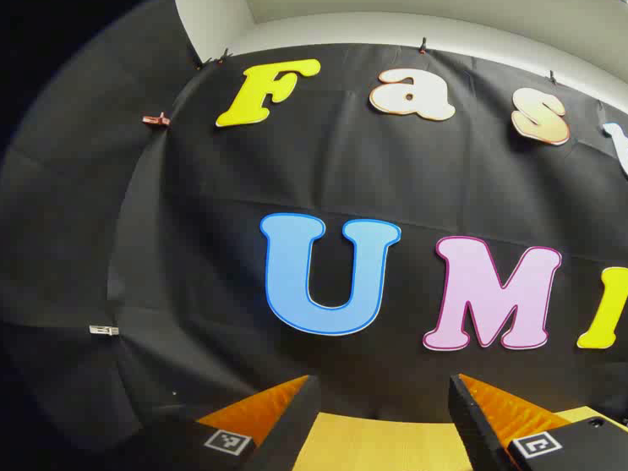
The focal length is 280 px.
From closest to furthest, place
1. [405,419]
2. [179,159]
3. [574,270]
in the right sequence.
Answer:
[574,270] → [405,419] → [179,159]

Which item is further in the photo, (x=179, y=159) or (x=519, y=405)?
(x=179, y=159)

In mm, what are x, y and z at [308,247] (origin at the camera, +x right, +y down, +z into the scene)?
(-13, 32, 651)

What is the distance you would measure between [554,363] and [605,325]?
0.224 m

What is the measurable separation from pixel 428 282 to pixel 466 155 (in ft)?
1.311

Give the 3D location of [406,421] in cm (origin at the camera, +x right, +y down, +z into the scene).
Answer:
(22.3, 60.7, 57.1)

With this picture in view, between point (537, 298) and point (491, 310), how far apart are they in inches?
5.58

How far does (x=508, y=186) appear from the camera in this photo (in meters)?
0.566

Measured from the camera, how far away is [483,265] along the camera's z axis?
552 mm

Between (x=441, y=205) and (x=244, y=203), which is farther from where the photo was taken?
(x=244, y=203)

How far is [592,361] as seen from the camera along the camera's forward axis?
0.396 metres

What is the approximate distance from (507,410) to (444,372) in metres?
0.614

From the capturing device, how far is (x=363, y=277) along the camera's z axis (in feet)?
2.016

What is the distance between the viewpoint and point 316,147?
0.703 meters

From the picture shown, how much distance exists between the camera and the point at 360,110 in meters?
0.697

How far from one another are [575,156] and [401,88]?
0.585 meters

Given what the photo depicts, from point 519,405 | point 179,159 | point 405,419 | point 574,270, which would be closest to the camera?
point 519,405

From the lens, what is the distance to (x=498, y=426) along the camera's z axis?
6.2 cm

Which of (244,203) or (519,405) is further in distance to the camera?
(244,203)

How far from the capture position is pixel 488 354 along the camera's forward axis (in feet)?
1.704

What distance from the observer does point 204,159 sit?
0.774 m

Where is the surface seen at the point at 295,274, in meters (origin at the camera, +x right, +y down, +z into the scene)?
(-0.047, 0.105, 0.650)

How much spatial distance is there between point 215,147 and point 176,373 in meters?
0.757
